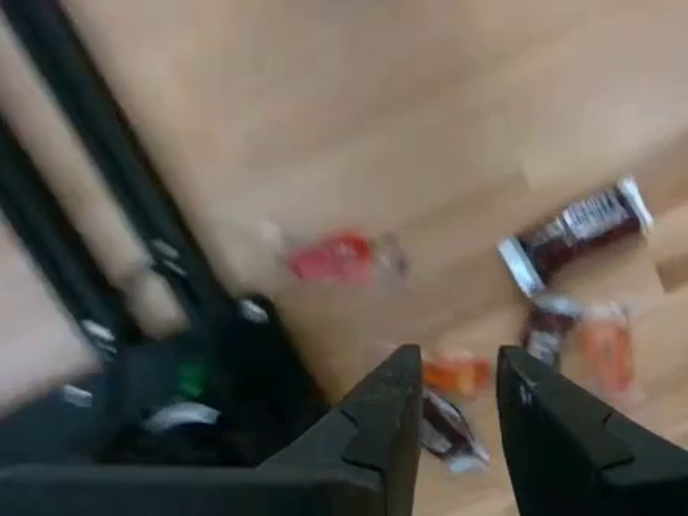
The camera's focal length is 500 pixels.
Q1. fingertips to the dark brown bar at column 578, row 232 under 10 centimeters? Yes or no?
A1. no

